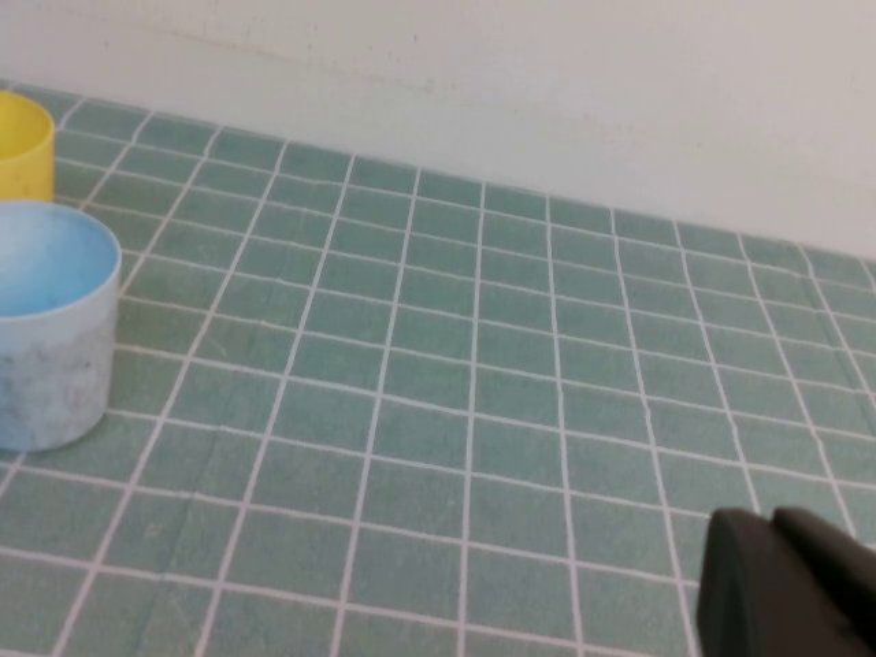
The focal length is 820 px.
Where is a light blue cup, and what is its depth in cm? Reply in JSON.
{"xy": [48, 322], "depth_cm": 31.1}
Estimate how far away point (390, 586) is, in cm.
35.3
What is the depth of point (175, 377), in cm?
41.8
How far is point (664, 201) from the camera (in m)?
0.639
